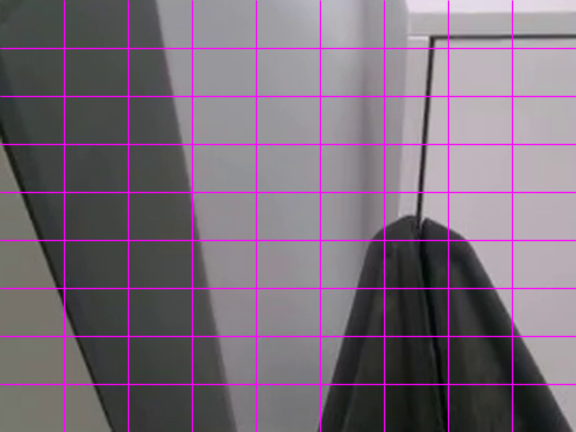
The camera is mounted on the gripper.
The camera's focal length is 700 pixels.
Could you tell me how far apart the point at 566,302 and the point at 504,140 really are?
About 93 mm apart.
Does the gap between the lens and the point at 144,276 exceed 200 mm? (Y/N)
Y.
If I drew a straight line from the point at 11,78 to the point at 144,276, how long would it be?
175 mm
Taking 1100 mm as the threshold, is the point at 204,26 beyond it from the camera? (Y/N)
N.
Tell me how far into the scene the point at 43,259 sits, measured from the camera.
I'd estimate 292 mm.
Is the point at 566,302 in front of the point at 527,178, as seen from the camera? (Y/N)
N.
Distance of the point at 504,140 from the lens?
Somewhere near 244 mm.
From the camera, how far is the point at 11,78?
The depth is 248 mm.
